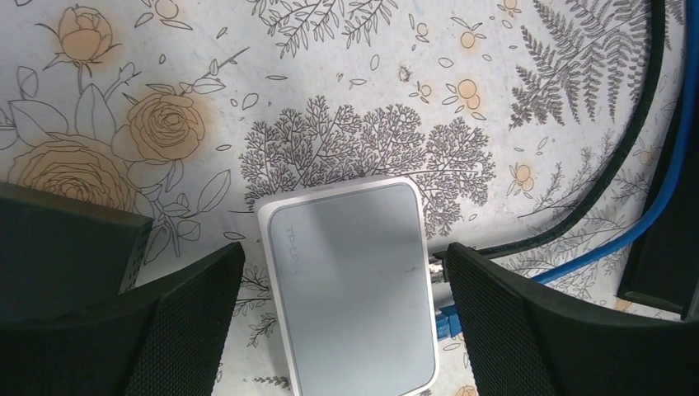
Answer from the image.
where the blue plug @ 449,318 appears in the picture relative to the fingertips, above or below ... below
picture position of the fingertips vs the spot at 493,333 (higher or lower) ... higher
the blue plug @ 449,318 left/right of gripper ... right
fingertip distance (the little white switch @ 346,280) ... 14mm
